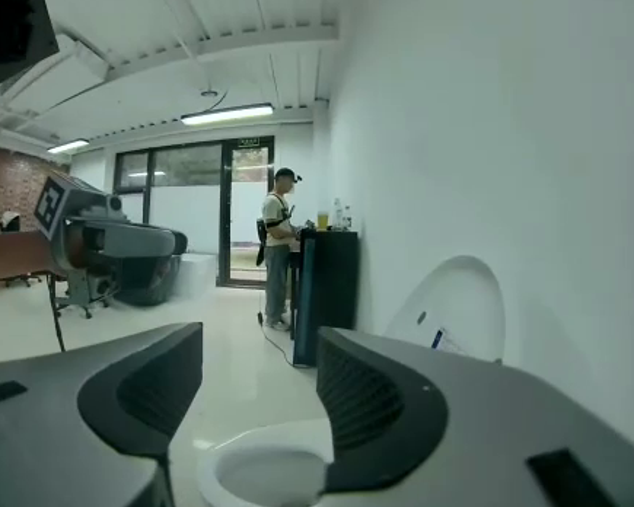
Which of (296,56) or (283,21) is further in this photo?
(296,56)

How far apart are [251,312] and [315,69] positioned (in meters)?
3.064

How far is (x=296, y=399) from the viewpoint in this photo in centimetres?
130.0

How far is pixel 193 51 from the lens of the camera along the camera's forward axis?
129.4 centimetres

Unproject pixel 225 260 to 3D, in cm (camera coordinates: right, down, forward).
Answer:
(-153.1, 14.1, 350.0)

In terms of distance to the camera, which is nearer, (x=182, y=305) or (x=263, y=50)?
(x=263, y=50)

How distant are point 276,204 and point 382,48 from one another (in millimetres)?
1646

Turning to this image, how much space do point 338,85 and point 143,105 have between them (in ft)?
9.279

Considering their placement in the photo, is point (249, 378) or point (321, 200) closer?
point (249, 378)

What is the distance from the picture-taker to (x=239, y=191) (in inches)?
132.99

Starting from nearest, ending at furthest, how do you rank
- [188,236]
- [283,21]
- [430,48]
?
[430,48]
[283,21]
[188,236]

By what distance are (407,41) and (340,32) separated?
1350 millimetres

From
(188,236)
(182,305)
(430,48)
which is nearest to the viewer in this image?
(430,48)

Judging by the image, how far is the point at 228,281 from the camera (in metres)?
3.587

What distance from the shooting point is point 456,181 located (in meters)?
0.572

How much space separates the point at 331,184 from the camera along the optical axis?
9.257 ft

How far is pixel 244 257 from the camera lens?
3.558 m

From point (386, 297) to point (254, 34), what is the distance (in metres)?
2.375

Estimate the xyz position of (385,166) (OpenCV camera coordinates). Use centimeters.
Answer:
(36.5, -43.0, 108.9)

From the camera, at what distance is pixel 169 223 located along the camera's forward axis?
335.5 centimetres

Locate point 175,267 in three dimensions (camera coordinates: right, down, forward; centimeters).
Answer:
(-188.0, 24.2, 258.0)

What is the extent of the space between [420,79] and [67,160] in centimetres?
625.4

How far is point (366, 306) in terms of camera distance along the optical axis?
4.719 ft
